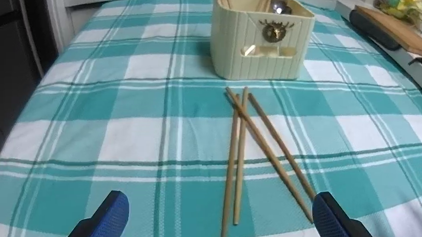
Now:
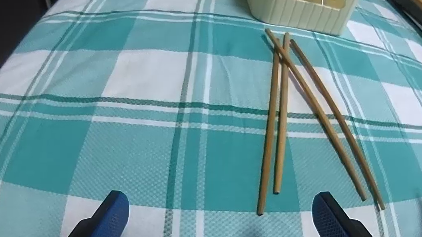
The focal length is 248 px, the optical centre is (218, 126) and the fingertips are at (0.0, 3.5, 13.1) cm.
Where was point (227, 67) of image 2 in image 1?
[194, 127]
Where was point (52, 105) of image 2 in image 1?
[60, 169]
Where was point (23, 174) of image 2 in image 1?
[42, 223]
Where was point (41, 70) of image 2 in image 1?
[46, 139]
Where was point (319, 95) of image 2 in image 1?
[272, 141]
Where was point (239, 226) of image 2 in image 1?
out of view
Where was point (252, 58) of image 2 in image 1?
[215, 116]
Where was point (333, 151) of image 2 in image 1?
[284, 186]
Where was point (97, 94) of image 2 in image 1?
[94, 159]
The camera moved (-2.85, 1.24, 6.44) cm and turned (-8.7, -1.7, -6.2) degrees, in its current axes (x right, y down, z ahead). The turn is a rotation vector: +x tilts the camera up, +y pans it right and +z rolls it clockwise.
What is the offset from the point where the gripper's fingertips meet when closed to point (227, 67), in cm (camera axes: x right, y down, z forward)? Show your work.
In image 1: (194, 127)
Lens distortion: small
Without the rotation = (194, 127) rotated by (8.7, 1.7, 6.2) degrees = (203, 87)
Disparity in x = 203 − 227 = -24 px
Pixels from centre = 203 − 218 = -15 px
Depth = (focal length × move right − pixels from centre × move ahead) ÷ disparity = (248 × (-2.85) − (-15) × 6.44) ÷ (-24) = (-706.8 − (-96.6)) ÷ (-24) = -610.2 ÷ (-24) = 25.4 cm
Right of the camera ≈ 0.9 cm
Down from the camera ≈ -6.2 cm
From the fingertips = (right, down, depth) − fingertips = (0.9, -6.2, 25.4) − (0.0, 3.5, 13.1) = (0.9, -9.7, 12.3) cm
Would the fingertips close on that exact spot? no
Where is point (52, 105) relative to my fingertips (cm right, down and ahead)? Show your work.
In image 1: (60, 169)
Lens distortion: too large to triangulate
Estimated depth ≈ 20.2 cm
Right of the camera ≈ -16.2 cm
Down from the camera ≈ -2.1 cm
From the fingertips = (right, down, depth) − fingertips = (-16.2, -2.1, 20.2) − (0.0, 3.5, 13.1) = (-16.2, -5.6, 7.1) cm
Would the fingertips close on that exact spot? no
